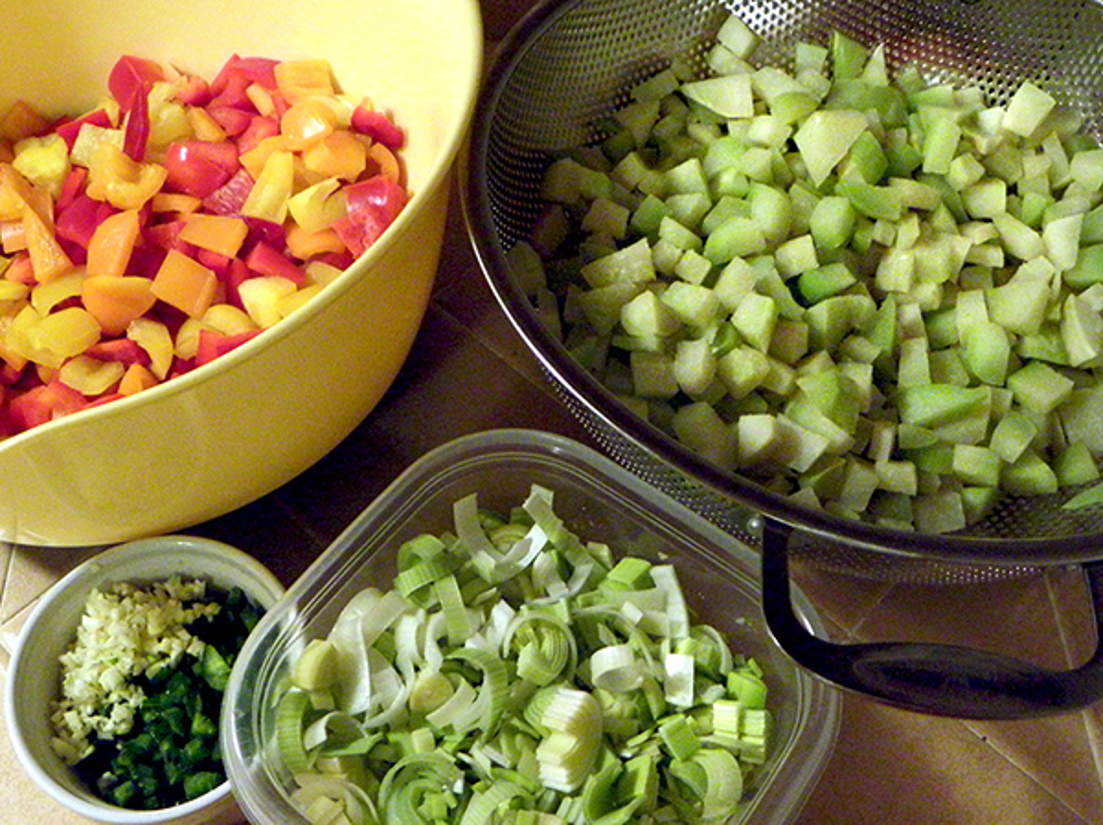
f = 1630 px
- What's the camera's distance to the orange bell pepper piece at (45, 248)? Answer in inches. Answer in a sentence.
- The camera is separated from the orange bell pepper piece at (45, 248) by 20.1 in.
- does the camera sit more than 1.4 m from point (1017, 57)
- No
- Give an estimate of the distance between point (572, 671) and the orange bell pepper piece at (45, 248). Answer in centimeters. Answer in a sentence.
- Taking depth into account, point (572, 671) and the orange bell pepper piece at (45, 248) are 21.1 cm apart.
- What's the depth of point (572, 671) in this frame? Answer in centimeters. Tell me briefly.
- Along the camera's viewing axis, point (572, 671) is 49.0 cm out.
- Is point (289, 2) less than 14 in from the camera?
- No
